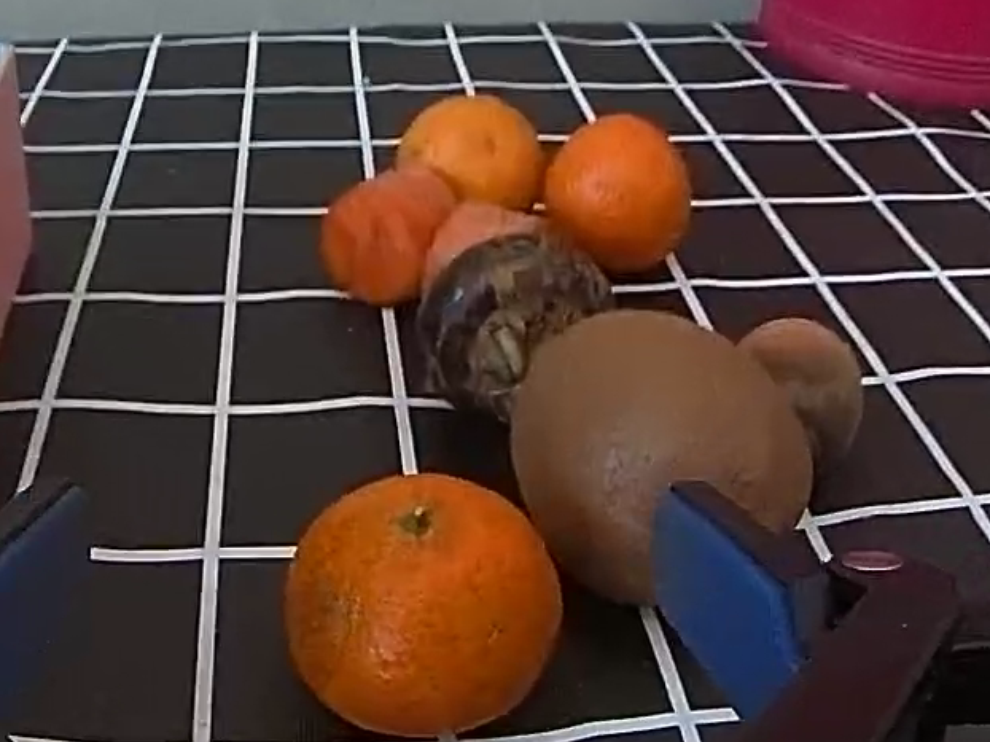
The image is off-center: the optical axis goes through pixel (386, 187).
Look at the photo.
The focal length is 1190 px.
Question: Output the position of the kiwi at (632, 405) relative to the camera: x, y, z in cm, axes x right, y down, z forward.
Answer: (4.3, 3.1, 19.0)

